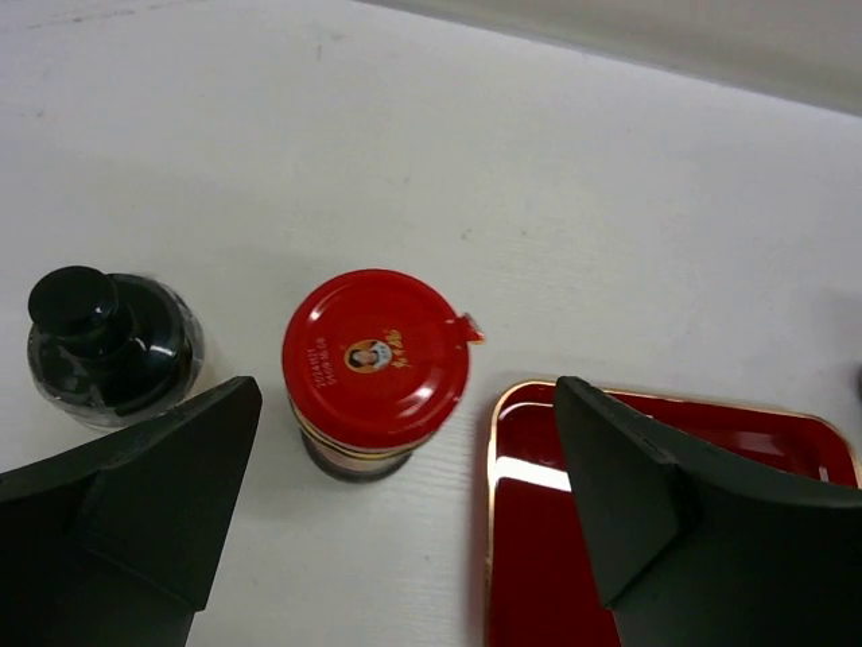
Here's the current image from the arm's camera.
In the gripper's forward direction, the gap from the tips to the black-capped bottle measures 2.9 centimeters.
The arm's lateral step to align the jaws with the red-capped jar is 1.1 centimeters left.
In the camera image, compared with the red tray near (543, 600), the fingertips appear higher.
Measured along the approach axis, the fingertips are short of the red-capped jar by 2.5 centimeters.
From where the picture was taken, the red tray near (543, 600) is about 28.3 centimeters away.
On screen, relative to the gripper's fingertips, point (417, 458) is lower.
